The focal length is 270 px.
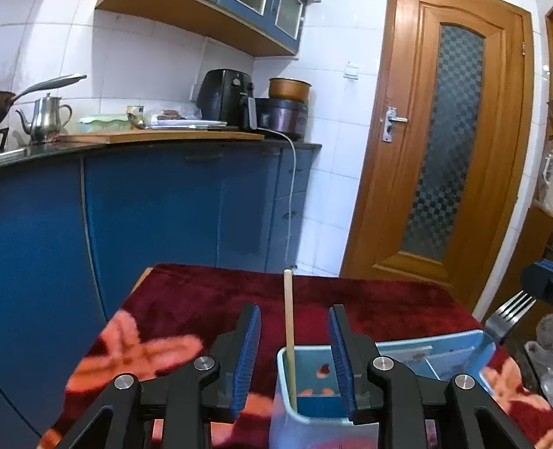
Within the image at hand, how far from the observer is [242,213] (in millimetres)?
1035

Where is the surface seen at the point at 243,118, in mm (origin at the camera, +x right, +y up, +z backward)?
(-142, 448, -1087)

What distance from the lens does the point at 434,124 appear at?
3.613 feet

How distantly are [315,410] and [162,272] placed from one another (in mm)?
320

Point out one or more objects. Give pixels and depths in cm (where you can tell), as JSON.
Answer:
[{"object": "wooden chopstick", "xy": [288, 327]}, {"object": "metal fork", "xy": [507, 313], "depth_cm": 17.1}, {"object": "red floral tablecloth", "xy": [215, 292], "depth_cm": 37.7}]

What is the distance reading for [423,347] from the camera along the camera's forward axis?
6.91 inches

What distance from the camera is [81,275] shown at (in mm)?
494

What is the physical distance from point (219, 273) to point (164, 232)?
14.08 inches

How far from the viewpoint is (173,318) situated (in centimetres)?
31.0

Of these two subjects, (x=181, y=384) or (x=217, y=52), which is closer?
(x=181, y=384)

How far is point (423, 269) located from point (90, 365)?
4.801 feet

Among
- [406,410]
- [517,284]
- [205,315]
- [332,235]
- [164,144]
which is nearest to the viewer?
[406,410]

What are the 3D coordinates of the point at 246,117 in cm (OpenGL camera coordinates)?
(-13.0, 44.7, -107.6)

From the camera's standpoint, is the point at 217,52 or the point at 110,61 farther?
the point at 217,52

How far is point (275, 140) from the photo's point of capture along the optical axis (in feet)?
3.506

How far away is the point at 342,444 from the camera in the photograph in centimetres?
11.9

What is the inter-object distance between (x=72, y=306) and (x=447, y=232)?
1.544 m

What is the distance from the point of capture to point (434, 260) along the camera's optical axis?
50.04 inches
